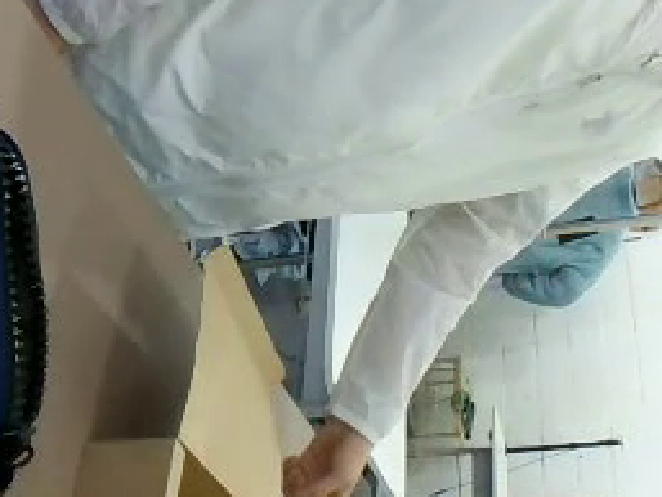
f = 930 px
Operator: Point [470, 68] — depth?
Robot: about 820 millimeters
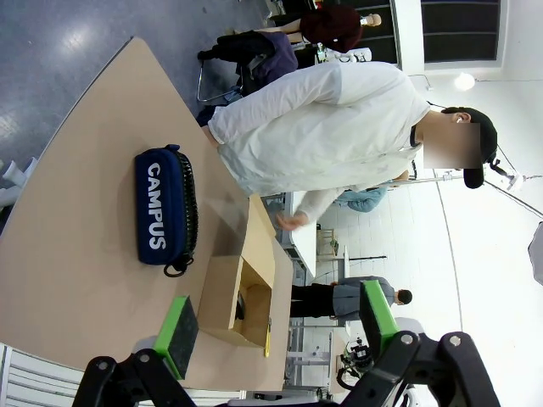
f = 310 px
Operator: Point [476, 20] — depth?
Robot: about 3594 millimeters
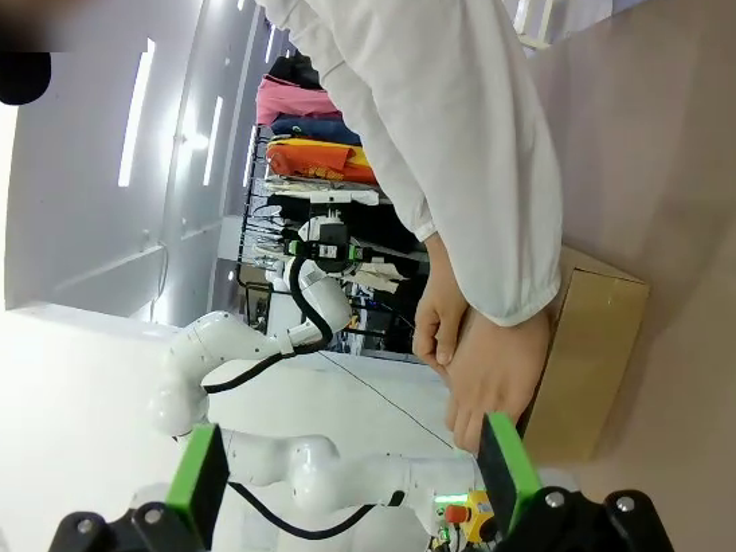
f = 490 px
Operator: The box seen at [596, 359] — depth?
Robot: about 391 millimeters
